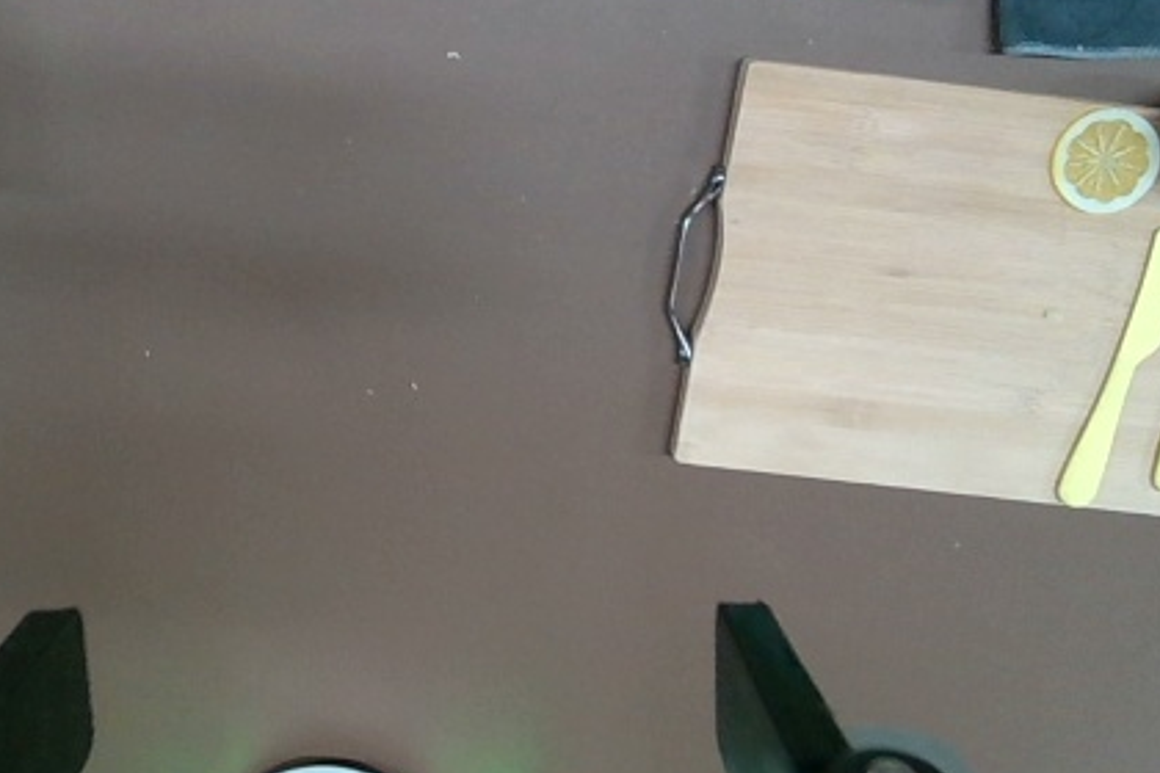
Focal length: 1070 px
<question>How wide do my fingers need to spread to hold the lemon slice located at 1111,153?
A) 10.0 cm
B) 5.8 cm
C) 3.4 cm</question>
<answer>B)</answer>
